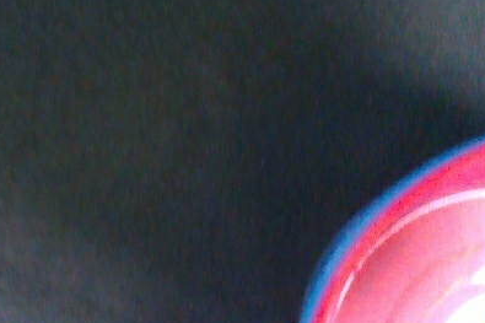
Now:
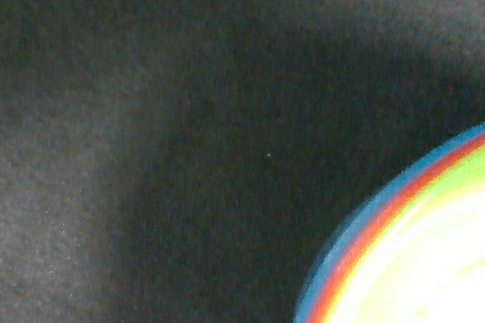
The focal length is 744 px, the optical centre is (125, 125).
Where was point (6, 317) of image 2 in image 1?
[37, 317]
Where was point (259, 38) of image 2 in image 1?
[247, 60]
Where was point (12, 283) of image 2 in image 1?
[40, 286]
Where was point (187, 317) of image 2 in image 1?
[196, 308]
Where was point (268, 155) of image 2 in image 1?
[259, 162]
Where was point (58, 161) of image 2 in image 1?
[75, 177]
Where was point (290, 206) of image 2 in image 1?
[281, 206]
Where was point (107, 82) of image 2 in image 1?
[115, 105]
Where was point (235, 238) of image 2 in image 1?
[234, 237]
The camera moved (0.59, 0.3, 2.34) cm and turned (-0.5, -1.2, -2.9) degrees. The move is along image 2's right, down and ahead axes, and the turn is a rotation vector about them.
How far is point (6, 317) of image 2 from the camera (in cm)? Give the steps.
Same point in image 1: (37, 317)
Lens distortion: small
With the camera's turn undone = (37, 317) rotated by (0.5, 1.2, 2.9) degrees = (44, 305)
Parallax in x = 44 - 6 = 38 px
Pixels from centre = 44 - 125 = -81 px
Depth = (focal length * move right - pixels from centre * move ahead) / parallax = (744 * 0.59 - (-81) * 2.34) / 38 = (438.96 - (-189.54)) / 38 = 628.5 / 38 = 16.5 cm
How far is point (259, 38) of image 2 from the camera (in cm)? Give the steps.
Same point in image 1: (247, 60)
Lens distortion: small
With the camera's turn undone = (247, 60) rotated by (0.5, 1.2, 2.9) degrees = (266, 60)
Parallax in y = 60 - 38 = 22 px
Pixels from centre = 60 - 125 = -65 px
Depth = (focal length * move down - pixels from centre * move ahead) / parallax = (744 * 0.3 - (-65) * 2.34) / 22 = (223.2 - (-152.1)) / 22 = 375.3 / 22 = 17.1 cm
